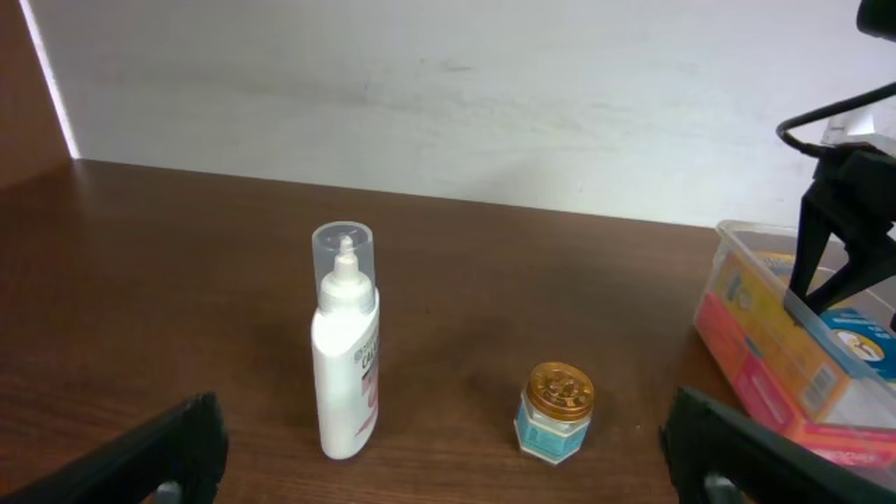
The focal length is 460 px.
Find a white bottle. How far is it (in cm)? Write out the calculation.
Location: (346, 315)
Edges: (312, 340), (377, 340)
Span in pixels = 377 − 312 = 65 px
Actual span ≈ 3.4 cm
Depth = focal length × actual span / span in pixels = 460 × 3.4 / 65 = 24.1 cm
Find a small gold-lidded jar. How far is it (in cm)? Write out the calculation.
Location: (552, 420)
Edges: (537, 455), (572, 368)
Span in pixels = √((572 − 537)² + (455 − 368)²) = 94 px
Actual span ≈ 5.8 cm
Depth = focal length × actual span / span in pixels = 460 × 5.8 / 94 = 28.4 cm
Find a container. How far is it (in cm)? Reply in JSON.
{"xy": [814, 392], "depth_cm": 27.8}
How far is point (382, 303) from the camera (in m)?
0.411
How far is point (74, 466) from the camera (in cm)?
6.4
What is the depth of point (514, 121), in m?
0.579
